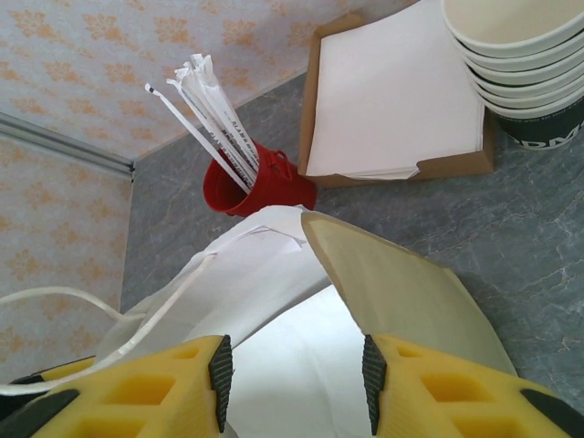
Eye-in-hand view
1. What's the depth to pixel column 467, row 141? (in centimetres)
~32.7 cm
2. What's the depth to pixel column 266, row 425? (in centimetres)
~28.5 cm
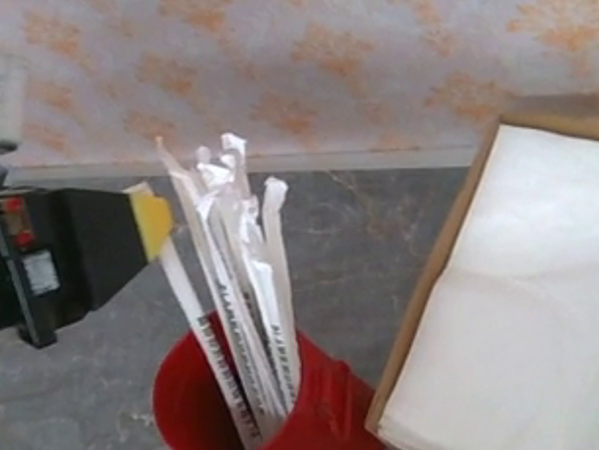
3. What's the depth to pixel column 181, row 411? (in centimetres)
~43.9 cm
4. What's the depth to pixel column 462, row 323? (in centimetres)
~44.1 cm
